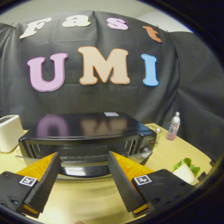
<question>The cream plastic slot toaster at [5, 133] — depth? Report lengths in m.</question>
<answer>0.258 metres.</answer>
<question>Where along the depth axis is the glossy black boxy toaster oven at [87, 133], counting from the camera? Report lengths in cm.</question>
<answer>20.3 centimetres.</answer>
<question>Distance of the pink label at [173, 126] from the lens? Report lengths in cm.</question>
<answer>52.4 centimetres.</answer>
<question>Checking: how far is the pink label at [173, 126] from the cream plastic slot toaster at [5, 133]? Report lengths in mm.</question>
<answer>893 millimetres.</answer>
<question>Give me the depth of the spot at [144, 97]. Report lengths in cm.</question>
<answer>77.6 centimetres.</answer>
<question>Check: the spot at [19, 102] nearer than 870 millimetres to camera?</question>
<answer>Yes.</answer>
